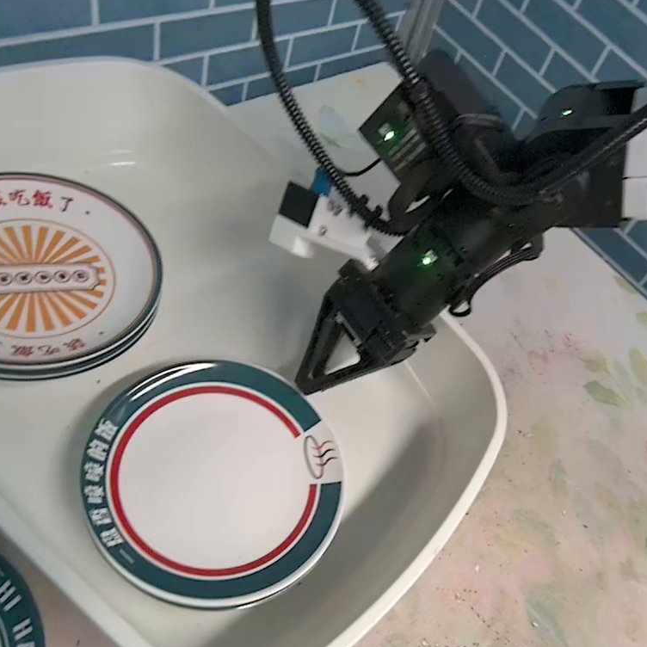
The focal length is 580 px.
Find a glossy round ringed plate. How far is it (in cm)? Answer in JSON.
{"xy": [210, 459], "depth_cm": 42.6}
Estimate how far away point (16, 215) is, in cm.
46.2
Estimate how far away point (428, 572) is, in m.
0.46
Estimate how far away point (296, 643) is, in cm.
38.7
